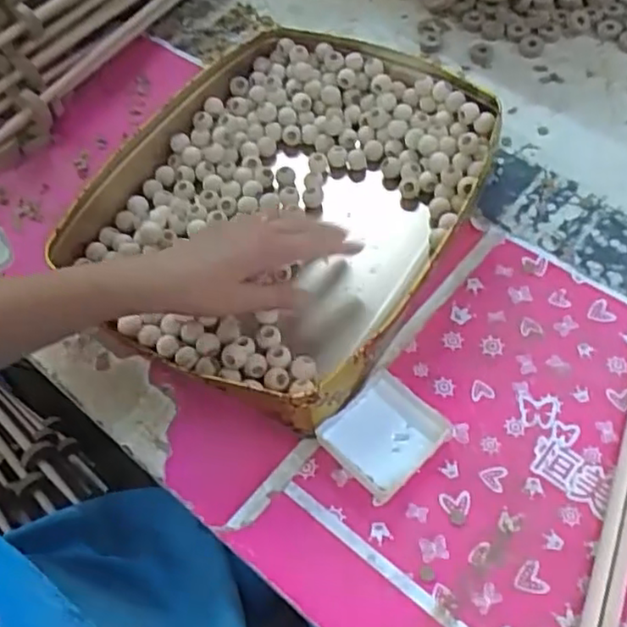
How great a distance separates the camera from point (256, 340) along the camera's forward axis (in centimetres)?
53.9

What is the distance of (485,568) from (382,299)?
0.739 feet

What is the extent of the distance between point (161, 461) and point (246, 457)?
2.59 inches

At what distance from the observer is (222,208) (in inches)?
24.03

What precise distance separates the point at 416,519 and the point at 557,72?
0.501 meters

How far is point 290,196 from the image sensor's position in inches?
24.68

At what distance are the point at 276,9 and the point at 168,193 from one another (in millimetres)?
344

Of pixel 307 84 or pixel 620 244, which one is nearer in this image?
pixel 620 244

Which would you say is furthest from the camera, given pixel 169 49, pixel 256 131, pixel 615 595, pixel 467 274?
pixel 169 49

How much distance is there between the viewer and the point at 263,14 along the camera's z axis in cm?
82.2

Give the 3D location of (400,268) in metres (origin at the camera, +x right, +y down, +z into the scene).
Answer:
(0.074, -0.039, 0.573)

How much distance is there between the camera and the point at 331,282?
0.591 m

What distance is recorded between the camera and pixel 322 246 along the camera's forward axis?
0.520 metres

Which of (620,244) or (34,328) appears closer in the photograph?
(34,328)

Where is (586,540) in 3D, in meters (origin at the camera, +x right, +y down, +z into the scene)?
(0.186, 0.155, 0.457)

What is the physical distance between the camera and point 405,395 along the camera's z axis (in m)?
0.516

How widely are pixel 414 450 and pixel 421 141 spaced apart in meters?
0.291

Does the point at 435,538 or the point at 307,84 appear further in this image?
the point at 307,84

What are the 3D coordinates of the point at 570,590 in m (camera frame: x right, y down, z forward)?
(0.169, 0.182, 0.440)

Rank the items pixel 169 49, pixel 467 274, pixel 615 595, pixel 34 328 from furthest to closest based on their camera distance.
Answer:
pixel 169 49 → pixel 467 274 → pixel 34 328 → pixel 615 595

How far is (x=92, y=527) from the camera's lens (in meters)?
0.542

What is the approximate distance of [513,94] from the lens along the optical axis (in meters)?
0.703
